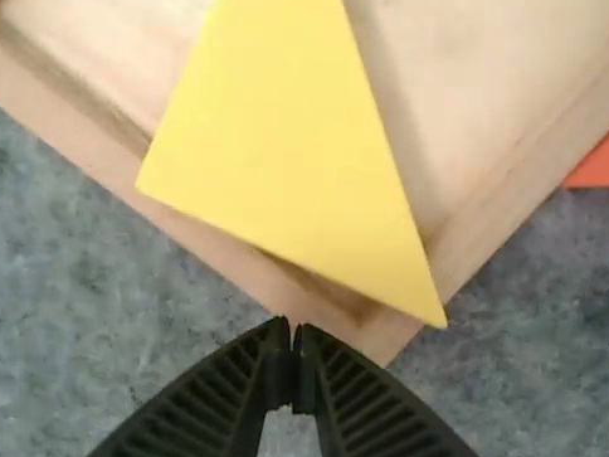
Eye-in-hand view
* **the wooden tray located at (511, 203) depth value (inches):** 4.6
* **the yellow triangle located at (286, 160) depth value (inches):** 4.3
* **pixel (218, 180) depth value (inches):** 4.3
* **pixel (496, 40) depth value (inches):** 4.6
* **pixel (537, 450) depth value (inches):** 5.6
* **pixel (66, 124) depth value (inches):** 4.6
